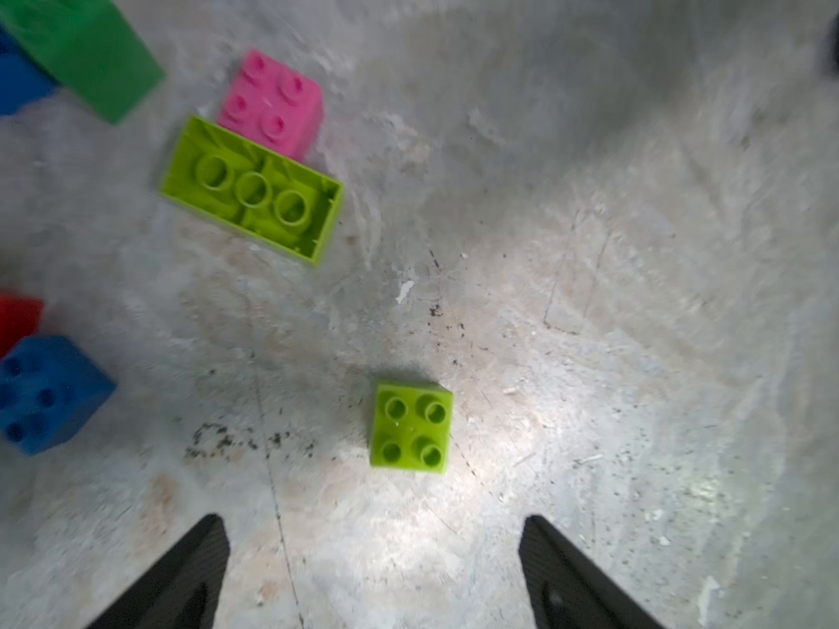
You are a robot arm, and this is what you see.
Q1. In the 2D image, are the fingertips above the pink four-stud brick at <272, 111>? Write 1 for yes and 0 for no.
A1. 0

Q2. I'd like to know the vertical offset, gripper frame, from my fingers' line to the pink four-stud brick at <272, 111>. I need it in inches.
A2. up by 3.7

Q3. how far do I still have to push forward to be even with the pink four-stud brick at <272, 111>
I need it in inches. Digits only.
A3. 4.1

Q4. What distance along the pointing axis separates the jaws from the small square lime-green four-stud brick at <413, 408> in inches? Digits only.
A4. 2.1

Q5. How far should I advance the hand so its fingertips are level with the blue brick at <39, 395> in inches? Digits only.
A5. 1.9

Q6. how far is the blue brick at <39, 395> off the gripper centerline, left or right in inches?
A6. left by 5.1

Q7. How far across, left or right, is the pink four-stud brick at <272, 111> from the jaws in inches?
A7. left by 1.6

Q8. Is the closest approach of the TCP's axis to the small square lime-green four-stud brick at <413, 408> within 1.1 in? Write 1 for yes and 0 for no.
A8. 1

